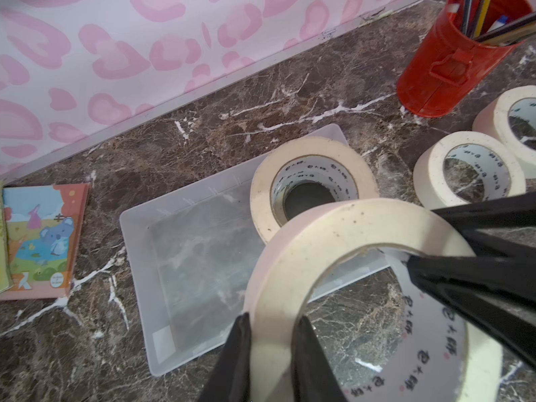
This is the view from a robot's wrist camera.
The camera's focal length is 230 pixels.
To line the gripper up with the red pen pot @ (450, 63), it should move 21.1 cm right and 10.3 cm up.
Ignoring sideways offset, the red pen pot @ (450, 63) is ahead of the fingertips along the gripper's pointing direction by 24.5 cm.
